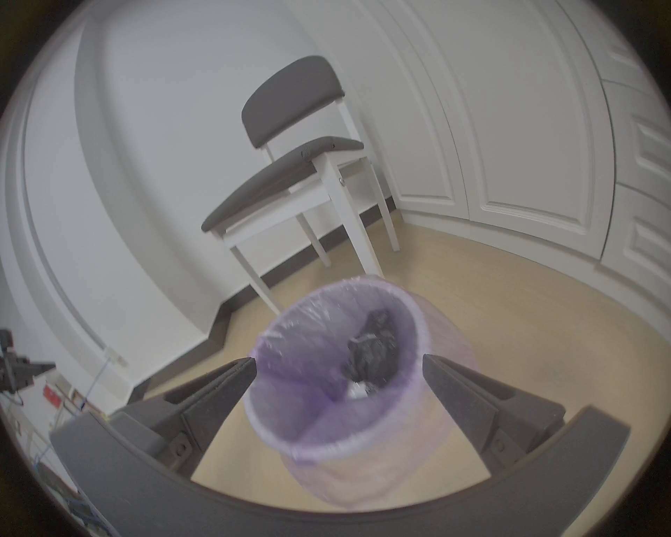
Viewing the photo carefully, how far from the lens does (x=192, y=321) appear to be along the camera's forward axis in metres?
0.616

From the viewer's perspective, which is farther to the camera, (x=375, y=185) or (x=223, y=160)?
(x=223, y=160)

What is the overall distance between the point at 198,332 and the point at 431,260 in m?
0.951

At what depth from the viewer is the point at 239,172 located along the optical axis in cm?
72.1

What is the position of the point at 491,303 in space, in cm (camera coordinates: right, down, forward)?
(37.5, 8.2, 34.4)

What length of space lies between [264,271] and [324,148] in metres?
0.803

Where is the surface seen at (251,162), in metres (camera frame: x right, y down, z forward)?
(-0.391, -0.496, 0.723)

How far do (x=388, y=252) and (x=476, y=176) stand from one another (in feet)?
1.372

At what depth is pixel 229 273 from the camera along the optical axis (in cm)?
85.7

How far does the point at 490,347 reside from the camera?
27.8 cm

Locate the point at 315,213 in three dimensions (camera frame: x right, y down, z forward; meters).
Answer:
(-0.103, -0.286, 0.908)

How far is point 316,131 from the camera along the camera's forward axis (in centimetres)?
75.9

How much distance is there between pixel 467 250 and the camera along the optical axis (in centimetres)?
51.3

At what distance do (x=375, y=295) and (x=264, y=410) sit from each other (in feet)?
0.633

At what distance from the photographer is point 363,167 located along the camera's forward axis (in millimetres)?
535

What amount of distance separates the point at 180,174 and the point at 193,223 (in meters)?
0.242

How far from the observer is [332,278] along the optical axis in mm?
756

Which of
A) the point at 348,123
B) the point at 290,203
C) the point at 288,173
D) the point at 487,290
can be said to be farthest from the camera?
the point at 348,123

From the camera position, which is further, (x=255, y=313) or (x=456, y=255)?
(x=255, y=313)

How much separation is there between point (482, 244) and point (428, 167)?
1.031 feet

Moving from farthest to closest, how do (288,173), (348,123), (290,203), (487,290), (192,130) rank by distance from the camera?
1. (192,130)
2. (348,123)
3. (487,290)
4. (290,203)
5. (288,173)

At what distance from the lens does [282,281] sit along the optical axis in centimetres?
95.7

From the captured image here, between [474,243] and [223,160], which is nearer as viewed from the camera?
[474,243]
